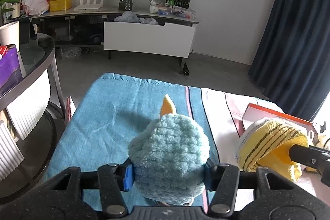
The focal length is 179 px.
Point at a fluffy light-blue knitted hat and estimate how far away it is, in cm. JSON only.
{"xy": [169, 168], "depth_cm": 10.9}
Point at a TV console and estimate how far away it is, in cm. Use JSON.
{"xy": [145, 36], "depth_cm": 106.9}
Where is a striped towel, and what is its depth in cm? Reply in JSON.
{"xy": [112, 115], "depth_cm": 35.0}
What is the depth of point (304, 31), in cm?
83.9
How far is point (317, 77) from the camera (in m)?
0.800
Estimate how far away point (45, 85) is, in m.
0.534
